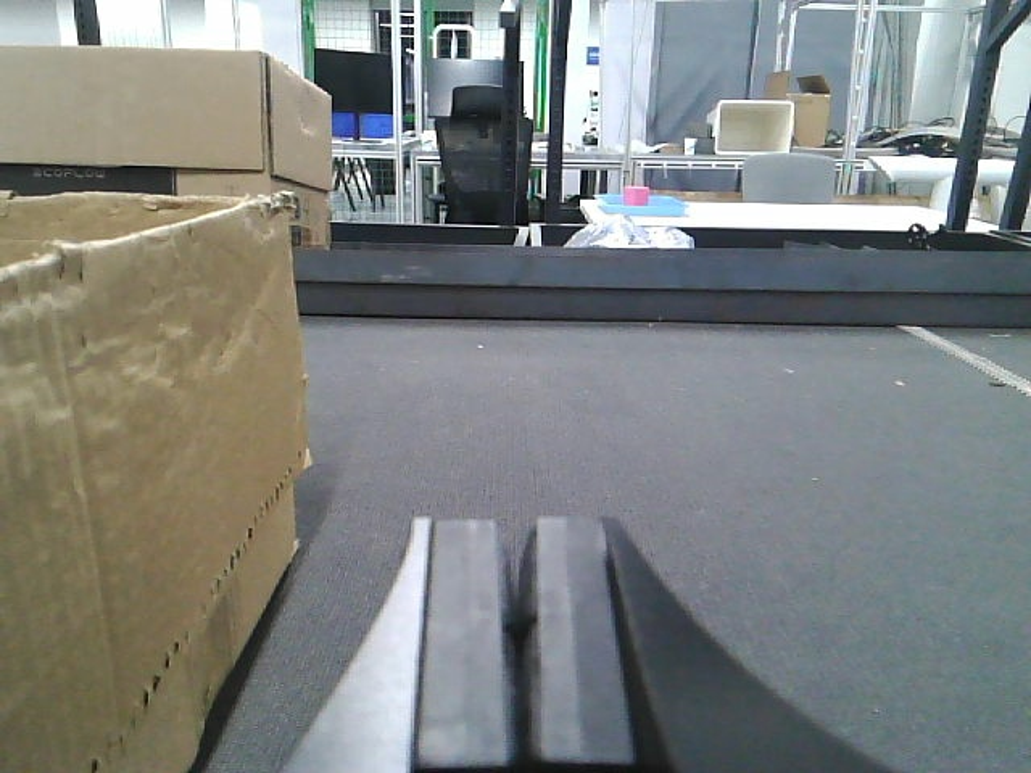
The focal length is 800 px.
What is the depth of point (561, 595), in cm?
9.3
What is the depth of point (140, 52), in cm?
89.5
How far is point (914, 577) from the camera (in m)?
0.438
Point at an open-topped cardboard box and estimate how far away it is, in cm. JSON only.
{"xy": [147, 467], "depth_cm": 25.9}
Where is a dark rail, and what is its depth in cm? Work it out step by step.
Position in the image: (645, 290)
Edge pixels: (662, 321), (663, 251)
Size in the image = sqrt((663 - 662)**2 + (321 - 251)**2) = 70 px
Physical size ~ 8.0 cm
Depth = focal length * physical size / size in the image = 800 * 8.0 / 70 = 91.4 cm
